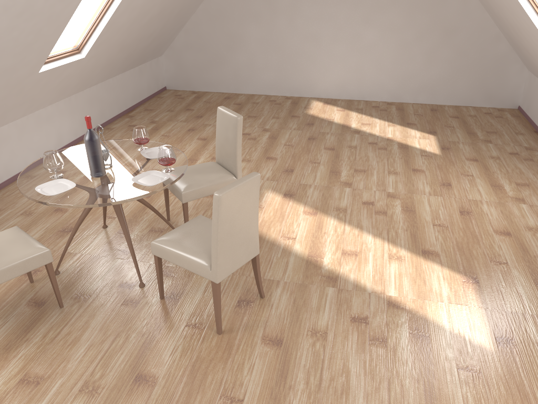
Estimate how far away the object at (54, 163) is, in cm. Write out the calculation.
Opposite edges: (53, 150), (53, 179)
True size ≈ 20.5 cm
Size in pixels = 179 - 150 = 29 px
Focal length ≈ 470 px
Distance = focal length × true size / size in pixels = 470 × 20.5 / 29 = 332.2 cm
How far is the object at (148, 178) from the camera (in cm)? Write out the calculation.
Opposite edges: (134, 182), (168, 174)
True size ≈ 24.0 cm
Size in pixels = √((168 - 134)² + (182 - 174)²) = 35 px
Distance = focal length × true size / size in pixels = 470 × 24.0 / 35 = 322.3 cm
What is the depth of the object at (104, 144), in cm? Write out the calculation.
Opposite edges: (98, 124), (110, 169)
True size ≈ 33.3 cm
Size in pixels = √((110 - 98)² + (169 - 124)²) = 47 px
Distance = focal length × true size / size in pixels = 470 × 33.3 / 47 = 333.0 cm
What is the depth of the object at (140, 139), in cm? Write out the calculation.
Opposite edges: (140, 125), (140, 150)
True size ≈ 20.1 cm
Size in pixels = 150 - 125 = 25 px
Distance = focal length × true size / size in pixels = 470 × 20.1 / 25 = 377.9 cm
